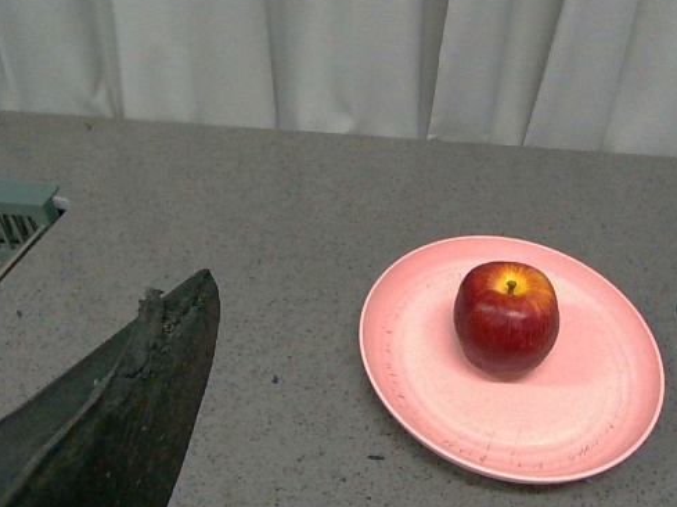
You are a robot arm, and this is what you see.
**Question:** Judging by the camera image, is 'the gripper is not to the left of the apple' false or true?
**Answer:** false

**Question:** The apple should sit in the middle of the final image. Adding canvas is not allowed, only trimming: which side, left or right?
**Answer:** left

